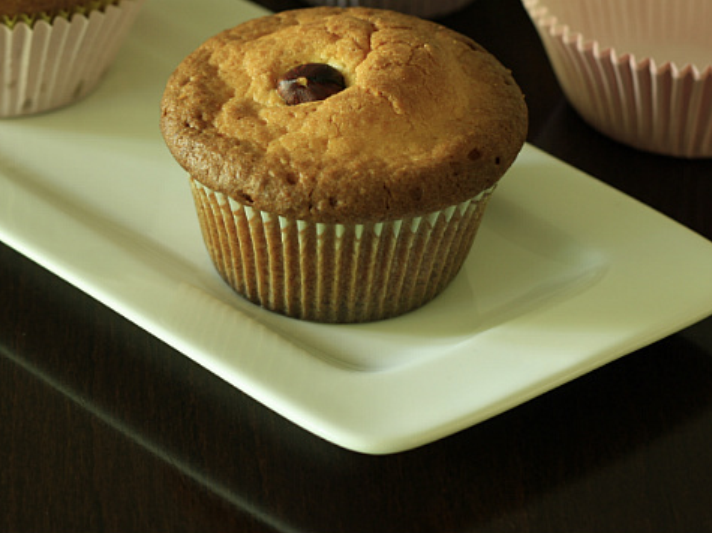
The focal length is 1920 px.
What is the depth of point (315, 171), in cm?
37.4
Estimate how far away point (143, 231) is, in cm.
42.3
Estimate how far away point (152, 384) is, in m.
0.38
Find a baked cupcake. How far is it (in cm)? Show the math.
Pixel: (341, 157)
Endpoints: (179, 163), (523, 142)
Apparent size = sqrt((523 - 179)^2 + (163 - 142)^2) = 345 px
Actual size ≈ 7.0 cm
Distance = focal length * actual size / apparent size = 1920 * 7.0 / 345 = 39.0 cm
